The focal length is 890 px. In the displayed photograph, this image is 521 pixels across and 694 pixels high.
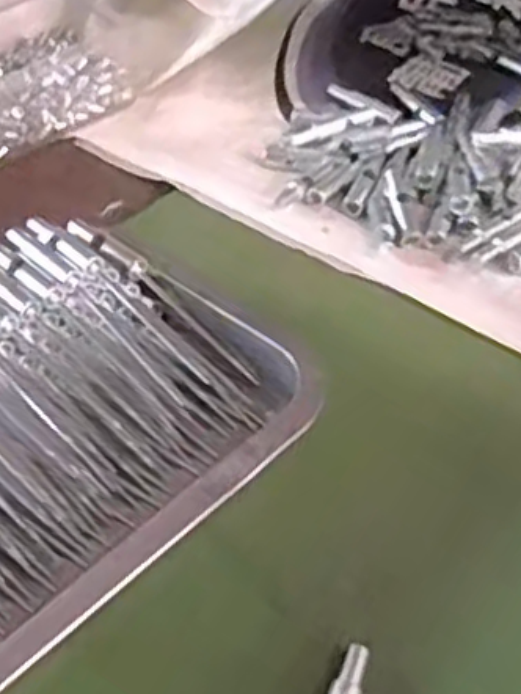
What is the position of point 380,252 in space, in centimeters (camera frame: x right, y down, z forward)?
(6.2, -5.0, 47.9)

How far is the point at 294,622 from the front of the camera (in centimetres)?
35.4

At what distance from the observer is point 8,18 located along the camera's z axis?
628 millimetres

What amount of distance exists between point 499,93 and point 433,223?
5.57 inches

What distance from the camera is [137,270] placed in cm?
43.6

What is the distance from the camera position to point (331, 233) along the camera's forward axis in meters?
0.498

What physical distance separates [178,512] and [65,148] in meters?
0.329

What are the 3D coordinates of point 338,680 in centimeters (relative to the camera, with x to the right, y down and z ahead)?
(2.7, 12.0, 31.9)

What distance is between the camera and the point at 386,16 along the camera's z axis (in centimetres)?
65.2

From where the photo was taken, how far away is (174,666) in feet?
1.122

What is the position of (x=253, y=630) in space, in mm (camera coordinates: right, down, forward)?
(-3, 113, 353)

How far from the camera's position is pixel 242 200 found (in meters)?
0.517

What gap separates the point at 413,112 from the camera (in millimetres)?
573

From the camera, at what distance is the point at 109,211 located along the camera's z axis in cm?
53.2
